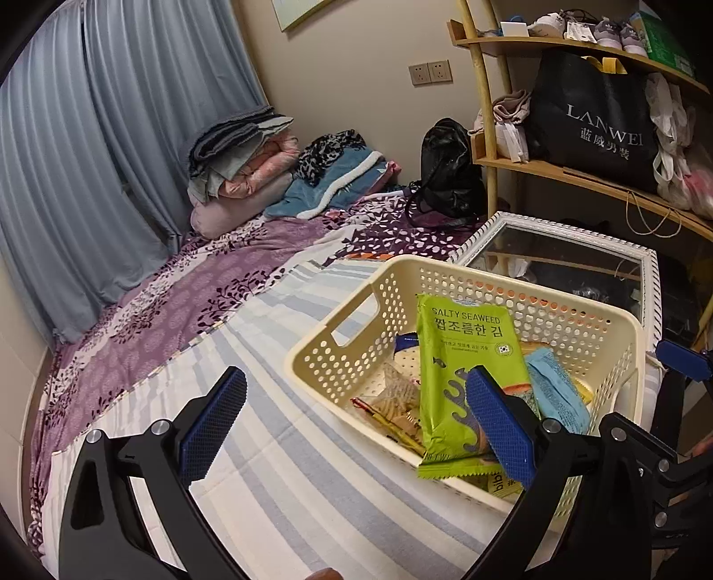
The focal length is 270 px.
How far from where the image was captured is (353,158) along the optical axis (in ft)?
3.681

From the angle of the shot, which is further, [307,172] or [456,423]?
[307,172]

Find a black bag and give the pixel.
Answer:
(592, 120)

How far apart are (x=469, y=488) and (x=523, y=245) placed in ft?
1.612

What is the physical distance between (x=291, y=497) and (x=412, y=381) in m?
0.176

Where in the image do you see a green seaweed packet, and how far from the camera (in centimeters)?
[463, 357], 17.2 centimeters

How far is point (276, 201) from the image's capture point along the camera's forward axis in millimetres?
1271

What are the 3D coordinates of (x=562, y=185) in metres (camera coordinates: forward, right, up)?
(0.628, 0.658, 0.337)

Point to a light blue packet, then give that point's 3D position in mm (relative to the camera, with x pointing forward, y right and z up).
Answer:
[556,393], at (171, 169, -84)

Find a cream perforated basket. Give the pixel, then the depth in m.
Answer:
[311,348], 0.251 m

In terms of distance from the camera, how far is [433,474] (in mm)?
124

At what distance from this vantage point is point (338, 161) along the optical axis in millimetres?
1117

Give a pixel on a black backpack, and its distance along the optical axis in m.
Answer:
(450, 174), 0.700 m

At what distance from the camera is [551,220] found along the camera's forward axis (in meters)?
0.720

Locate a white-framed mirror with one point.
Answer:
(579,249)

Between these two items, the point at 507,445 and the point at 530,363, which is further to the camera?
the point at 530,363

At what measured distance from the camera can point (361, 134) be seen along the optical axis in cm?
114.1

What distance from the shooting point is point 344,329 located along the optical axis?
294 mm

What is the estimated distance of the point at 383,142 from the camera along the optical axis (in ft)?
3.565

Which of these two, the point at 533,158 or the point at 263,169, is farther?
the point at 263,169

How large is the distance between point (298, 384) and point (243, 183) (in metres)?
1.185

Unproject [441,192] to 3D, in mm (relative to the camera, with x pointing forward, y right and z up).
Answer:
(774, 271, 306)

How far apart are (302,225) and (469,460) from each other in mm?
992
